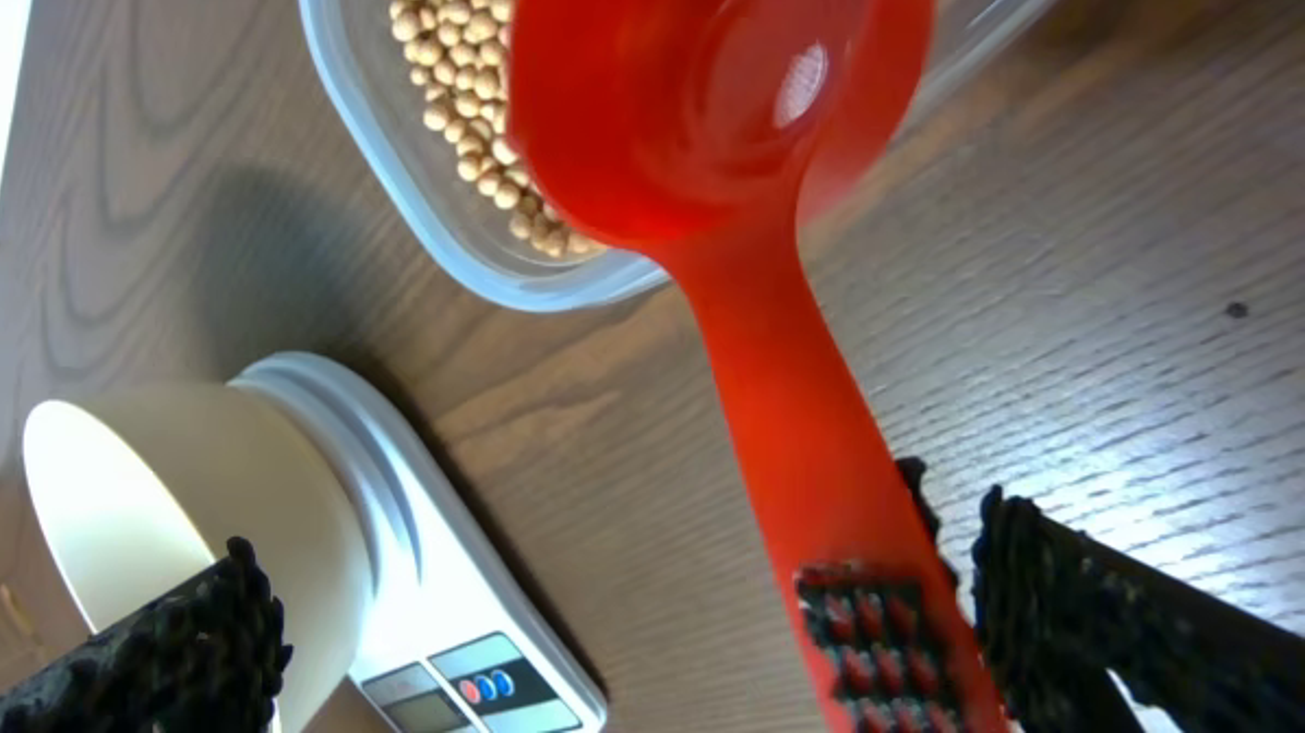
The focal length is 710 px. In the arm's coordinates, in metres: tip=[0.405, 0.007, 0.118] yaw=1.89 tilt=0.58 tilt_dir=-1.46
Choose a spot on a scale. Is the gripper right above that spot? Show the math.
Scale: at (463, 668)
Going straight down, the gripper lands at: (851, 343)
Gap right in the image ≈ -0.148 m
Gap up in the image ≈ -0.182 m
Image right, in the arm's axes = (cos(yaw), sin(yaw)) = (cos(1.89), sin(1.89)) = (-0.314, 0.949)
Image up, in the arm's axes = (-sin(yaw), cos(yaw)) = (-0.949, -0.314)
Move = gap right × image right + gap up × image up = -0.148 × (-0.314, 0.949) + (-0.182) × (-0.949, -0.314) = (0.219, -0.083) m
Target = tip + move = (0.405, 0.007) + (0.219, -0.083) = (0.624, -0.076) m
Length of the move = √(0.219² + (-0.083)²) = 0.234 m
Lined up (within 0.02 m)? 0.234 ≥ 0.02, so no
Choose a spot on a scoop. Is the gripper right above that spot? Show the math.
Scoop: at (690, 49)
Going straight down, the gripper lands at: (851, 343)
Gap right in the image ≈ -0.022 m
Gap up in the image ≈ 0.074 m
Image right, in the arm's axes = (cos(yaw), sin(yaw)) = (cos(1.89), sin(1.89)) = (-0.314, 0.949)
Image up, in the arm's axes = (-sin(yaw), cos(yaw)) = (-0.949, -0.314)
Move = gap right × image right + gap up × image up = -0.022 × (-0.314, 0.949) + 0.074 × (-0.949, -0.314) = (-0.063, -0.044) m
Target = tip + move = (0.405, 0.007) + (-0.063, -0.044) = (0.342, -0.037) m
Length of the move = √((-0.063)² + (-0.044)²) = 0.077 m
Lined up (within 0.02 m)? 0.077 ≥ 0.02, so no
